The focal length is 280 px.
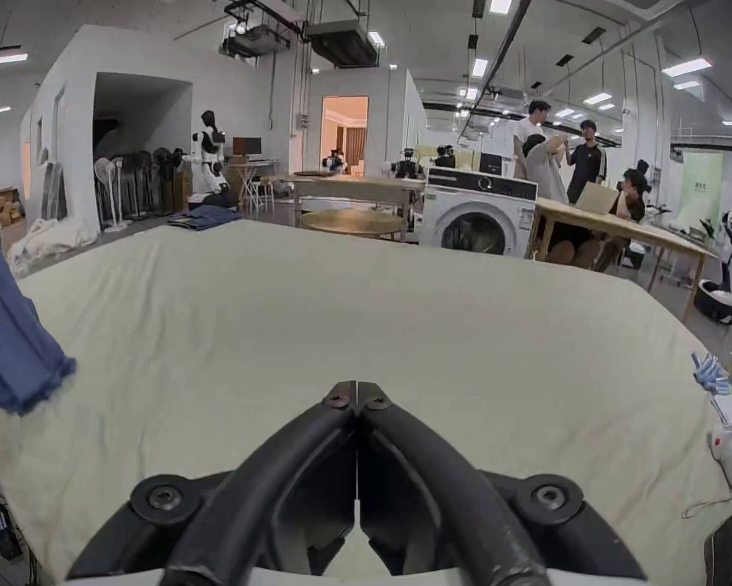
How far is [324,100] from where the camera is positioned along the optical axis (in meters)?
5.379

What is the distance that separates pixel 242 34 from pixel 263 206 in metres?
3.655

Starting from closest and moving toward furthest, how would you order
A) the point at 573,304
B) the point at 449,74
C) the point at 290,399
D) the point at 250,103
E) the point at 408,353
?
the point at 290,399, the point at 408,353, the point at 573,304, the point at 250,103, the point at 449,74

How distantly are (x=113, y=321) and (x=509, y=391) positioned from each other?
26.44 inches

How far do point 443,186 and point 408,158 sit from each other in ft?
5.061

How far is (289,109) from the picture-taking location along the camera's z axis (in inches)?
197.04

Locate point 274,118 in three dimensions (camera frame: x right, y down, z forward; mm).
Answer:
(-2045, -3851, 5125)

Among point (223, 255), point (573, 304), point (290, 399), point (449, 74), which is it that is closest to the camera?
point (290, 399)

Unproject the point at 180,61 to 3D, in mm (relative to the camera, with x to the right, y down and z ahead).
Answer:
(-3132, -3802, 2818)

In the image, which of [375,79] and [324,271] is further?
[375,79]

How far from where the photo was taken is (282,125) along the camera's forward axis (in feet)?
17.006

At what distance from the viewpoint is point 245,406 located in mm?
298

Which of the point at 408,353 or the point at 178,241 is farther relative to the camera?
the point at 178,241

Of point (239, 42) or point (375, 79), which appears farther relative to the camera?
point (375, 79)

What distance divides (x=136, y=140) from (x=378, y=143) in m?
5.373

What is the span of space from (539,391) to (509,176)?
1.245 meters

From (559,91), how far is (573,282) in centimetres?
958.7

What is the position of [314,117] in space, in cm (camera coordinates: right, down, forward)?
(-121.2, -412.3, 559.5)

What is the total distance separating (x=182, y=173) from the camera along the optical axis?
12.453ft

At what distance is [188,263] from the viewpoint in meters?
0.638

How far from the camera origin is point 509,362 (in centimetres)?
40.4

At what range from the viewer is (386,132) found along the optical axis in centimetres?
549.3

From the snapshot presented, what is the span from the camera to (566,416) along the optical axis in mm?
294
